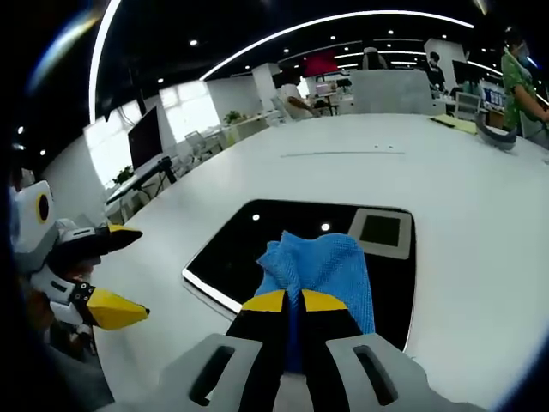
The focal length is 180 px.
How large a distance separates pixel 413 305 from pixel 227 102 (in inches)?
245.59

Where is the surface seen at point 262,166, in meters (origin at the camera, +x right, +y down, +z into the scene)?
(-0.056, -0.110, 0.436)

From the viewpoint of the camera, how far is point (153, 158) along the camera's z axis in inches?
24.28

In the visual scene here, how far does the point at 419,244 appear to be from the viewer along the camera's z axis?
0.135m

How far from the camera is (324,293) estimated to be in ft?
0.361

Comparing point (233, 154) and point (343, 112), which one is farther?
point (343, 112)

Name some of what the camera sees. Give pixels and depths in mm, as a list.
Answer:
- blue cleaning cloth [322,270]: 119 mm

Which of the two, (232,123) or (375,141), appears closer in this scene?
(375,141)

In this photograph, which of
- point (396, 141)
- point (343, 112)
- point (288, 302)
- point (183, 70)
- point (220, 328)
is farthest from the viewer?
point (183, 70)

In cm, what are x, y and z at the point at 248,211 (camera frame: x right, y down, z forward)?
(-5.2, 0.2, 25.8)

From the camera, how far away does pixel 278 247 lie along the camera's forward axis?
0.457ft

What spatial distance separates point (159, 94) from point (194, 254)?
5.309 m

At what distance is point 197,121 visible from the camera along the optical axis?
166.66 inches

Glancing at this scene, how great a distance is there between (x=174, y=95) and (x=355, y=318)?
5.577m

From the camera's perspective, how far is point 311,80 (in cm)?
457.6

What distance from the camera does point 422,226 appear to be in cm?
14.9

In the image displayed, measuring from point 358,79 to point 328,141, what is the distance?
2.089 feet

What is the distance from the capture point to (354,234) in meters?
0.165
